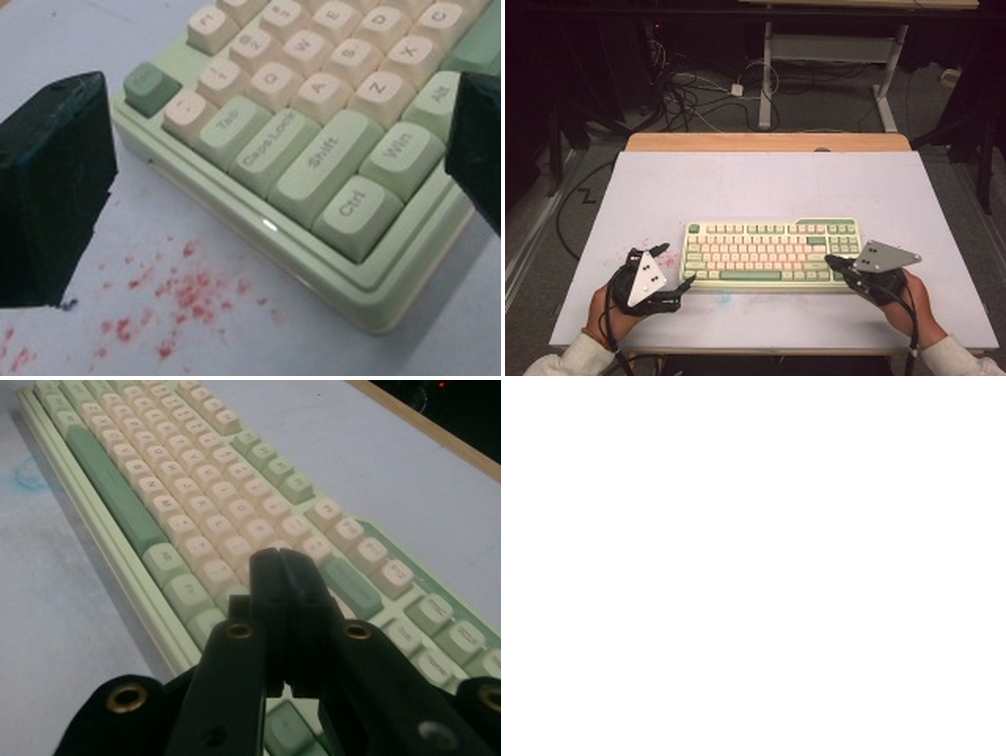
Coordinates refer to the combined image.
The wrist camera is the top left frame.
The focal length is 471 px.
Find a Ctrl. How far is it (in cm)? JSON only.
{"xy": [357, 217], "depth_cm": 13.2}
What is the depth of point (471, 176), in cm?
9.7
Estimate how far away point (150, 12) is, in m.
0.30
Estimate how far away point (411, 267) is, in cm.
12.9
